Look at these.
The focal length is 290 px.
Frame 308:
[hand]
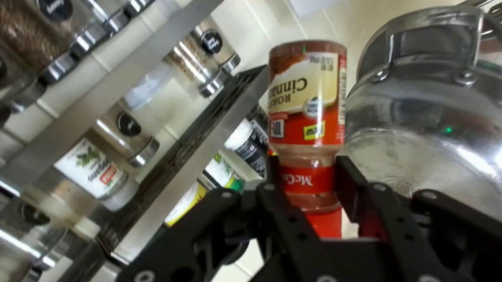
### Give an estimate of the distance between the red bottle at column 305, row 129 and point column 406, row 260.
Roughly 7.9 centimeters.

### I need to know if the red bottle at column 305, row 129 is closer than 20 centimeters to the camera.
Yes.

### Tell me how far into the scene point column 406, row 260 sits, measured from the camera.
Roughly 7.6 centimeters.

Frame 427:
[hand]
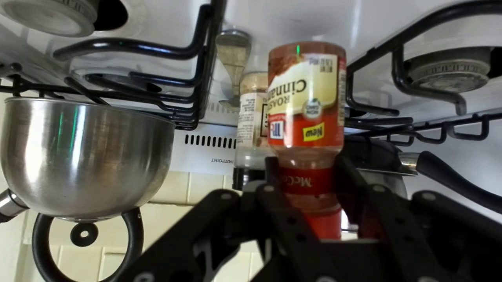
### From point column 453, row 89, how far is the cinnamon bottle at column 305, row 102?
Roughly 20.7 centimeters.

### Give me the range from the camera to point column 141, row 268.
Roughly 8.1 centimeters.

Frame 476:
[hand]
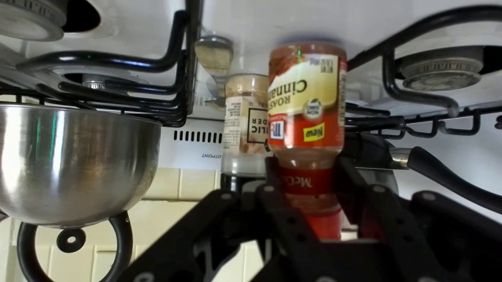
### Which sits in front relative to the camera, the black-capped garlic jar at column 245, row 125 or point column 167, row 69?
Point column 167, row 69.

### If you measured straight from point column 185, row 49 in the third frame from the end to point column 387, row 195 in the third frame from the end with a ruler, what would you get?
Roughly 31.0 centimeters.

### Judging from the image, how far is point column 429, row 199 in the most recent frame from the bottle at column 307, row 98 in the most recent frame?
Roughly 7.0 centimeters.

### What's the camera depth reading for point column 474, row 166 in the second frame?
Roughly 46.1 centimeters.

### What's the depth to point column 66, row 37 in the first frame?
Roughly 29.3 centimeters.

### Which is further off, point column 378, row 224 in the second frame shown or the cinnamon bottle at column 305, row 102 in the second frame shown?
The cinnamon bottle at column 305, row 102 in the second frame shown.

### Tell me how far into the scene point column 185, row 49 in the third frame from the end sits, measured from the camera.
Roughly 35.8 centimeters.

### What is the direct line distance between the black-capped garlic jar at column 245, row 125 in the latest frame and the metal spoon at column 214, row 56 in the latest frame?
Roughly 6.3 centimeters.

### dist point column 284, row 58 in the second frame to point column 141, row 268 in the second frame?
Roughly 11.7 centimeters.

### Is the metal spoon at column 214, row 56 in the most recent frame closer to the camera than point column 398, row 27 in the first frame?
Yes.

